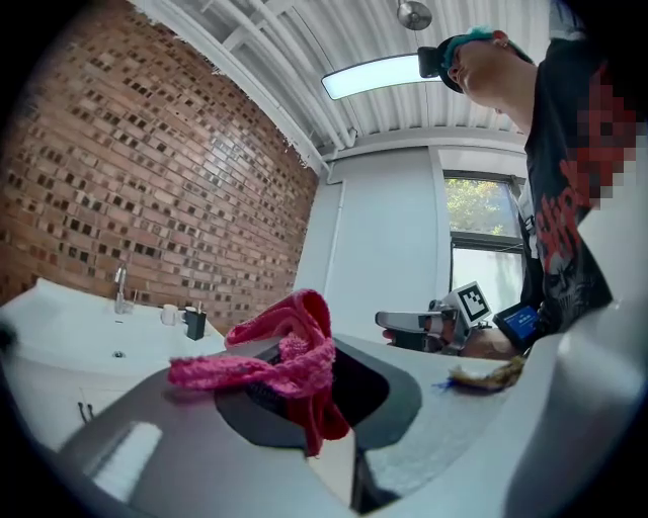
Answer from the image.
lens-to-spot at (x=195, y=230) distance - 775 millimeters.
Euclidean the spot at (x=329, y=370)–the pink cloth @ (x=290, y=350) - 28 millimeters.
shallower of the spot at (x=200, y=289) and the pink cloth @ (x=290, y=350) - The pink cloth @ (x=290, y=350).
range to the spot at (x=427, y=286) - 1038 millimeters.
the spot at (x=225, y=180) camera depth - 897 millimeters.
